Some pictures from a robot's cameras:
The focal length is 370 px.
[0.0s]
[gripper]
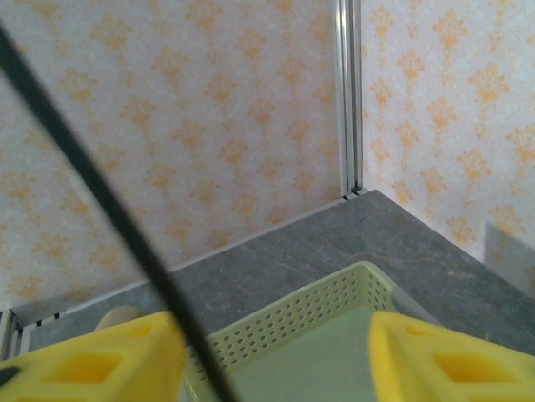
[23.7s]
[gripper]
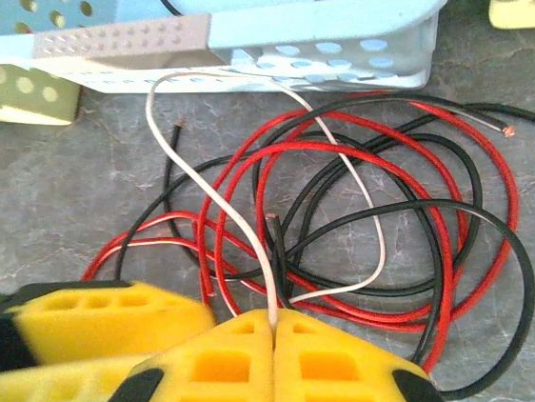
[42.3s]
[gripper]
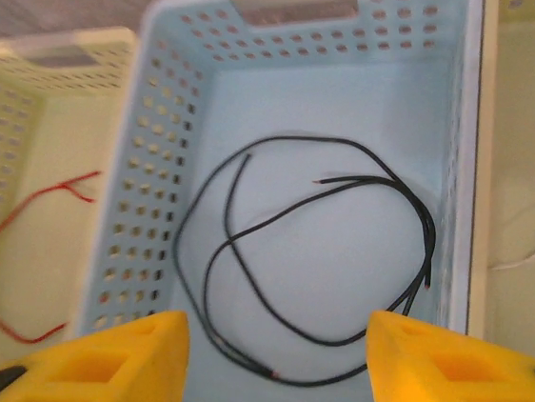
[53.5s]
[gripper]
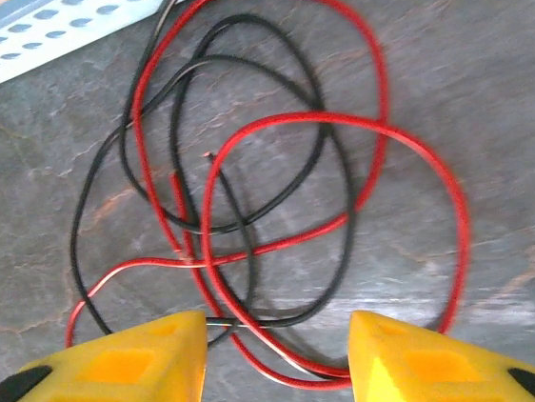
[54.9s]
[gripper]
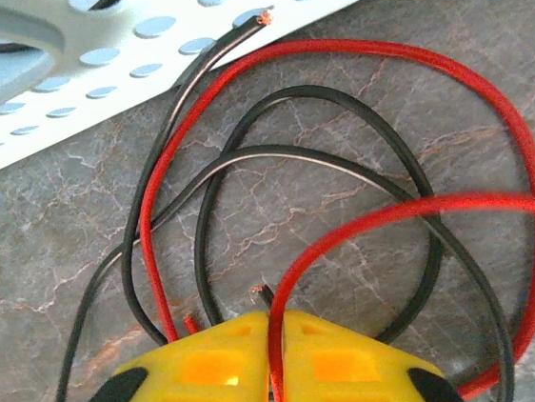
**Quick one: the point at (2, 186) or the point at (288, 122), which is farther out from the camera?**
The point at (2, 186).

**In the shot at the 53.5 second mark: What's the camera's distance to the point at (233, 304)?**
0.159 m.

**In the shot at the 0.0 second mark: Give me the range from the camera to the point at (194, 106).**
0.642 m.

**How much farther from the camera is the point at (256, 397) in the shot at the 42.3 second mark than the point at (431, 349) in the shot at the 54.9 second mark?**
0.163 m.

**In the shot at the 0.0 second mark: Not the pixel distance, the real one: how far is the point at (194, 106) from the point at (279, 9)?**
0.219 m.

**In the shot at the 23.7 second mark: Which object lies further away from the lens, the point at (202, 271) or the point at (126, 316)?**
The point at (202, 271).

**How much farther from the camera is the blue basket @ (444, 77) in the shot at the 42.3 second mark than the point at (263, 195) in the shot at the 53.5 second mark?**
0.092 m.

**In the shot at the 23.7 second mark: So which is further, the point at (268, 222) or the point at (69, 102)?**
The point at (69, 102).

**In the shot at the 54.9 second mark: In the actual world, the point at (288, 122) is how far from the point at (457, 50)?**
0.046 m.

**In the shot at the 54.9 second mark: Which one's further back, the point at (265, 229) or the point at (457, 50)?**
The point at (265, 229).

